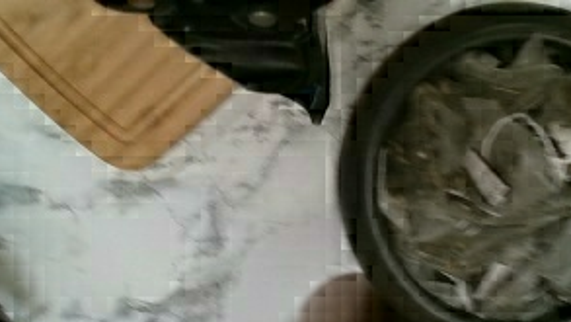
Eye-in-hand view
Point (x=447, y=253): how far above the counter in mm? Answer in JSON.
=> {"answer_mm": 139}
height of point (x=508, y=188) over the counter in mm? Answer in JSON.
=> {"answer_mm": 183}
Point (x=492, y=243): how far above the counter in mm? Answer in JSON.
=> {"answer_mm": 144}
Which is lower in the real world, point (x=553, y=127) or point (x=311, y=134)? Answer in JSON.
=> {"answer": "point (x=311, y=134)"}
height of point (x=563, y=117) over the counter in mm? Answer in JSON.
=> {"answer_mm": 144}
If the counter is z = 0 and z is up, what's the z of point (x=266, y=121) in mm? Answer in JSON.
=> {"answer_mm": 0}
